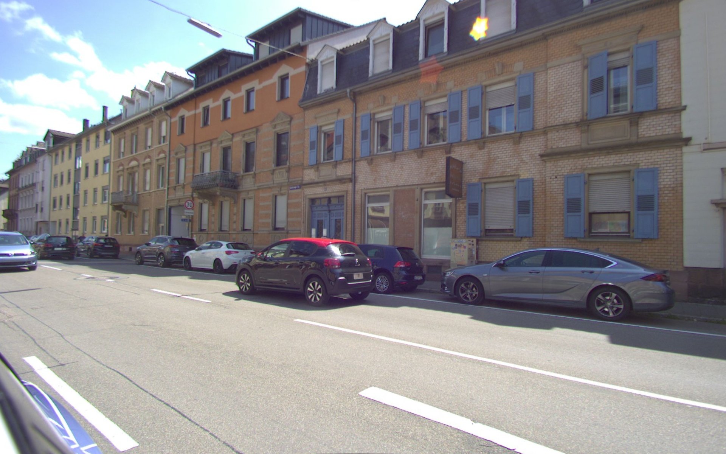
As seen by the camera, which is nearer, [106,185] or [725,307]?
[725,307]

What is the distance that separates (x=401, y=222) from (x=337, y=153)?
4.54 metres

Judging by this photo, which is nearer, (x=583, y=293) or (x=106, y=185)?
(x=583, y=293)

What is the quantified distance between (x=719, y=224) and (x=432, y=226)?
8387mm

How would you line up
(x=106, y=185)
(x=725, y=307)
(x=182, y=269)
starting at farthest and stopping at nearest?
(x=106, y=185) → (x=182, y=269) → (x=725, y=307)

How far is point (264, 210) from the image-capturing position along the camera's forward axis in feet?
67.0

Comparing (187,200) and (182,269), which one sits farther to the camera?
(187,200)

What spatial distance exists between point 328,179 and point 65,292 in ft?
34.8

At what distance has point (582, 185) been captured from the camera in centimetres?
1094

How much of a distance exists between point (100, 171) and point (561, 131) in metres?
40.5

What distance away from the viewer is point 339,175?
16974 mm

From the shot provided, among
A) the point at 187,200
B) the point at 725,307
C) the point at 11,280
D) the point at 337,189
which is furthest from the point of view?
the point at 187,200

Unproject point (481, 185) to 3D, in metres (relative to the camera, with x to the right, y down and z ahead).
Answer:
(4.25, -1.34, 12.94)

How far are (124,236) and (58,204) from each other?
20.7m

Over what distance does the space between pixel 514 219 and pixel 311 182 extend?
9323mm

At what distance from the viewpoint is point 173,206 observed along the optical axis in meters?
27.1

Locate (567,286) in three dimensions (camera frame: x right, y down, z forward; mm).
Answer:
(4373, 1230, 7840)

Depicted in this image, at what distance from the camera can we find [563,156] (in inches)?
445

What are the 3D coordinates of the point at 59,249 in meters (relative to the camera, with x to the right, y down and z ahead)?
(-17.55, 1.38, 22.20)

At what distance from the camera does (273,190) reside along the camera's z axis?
1994 cm

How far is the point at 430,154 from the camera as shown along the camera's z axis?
1427 centimetres

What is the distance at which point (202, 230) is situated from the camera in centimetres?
2496

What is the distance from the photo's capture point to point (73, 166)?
4254 cm
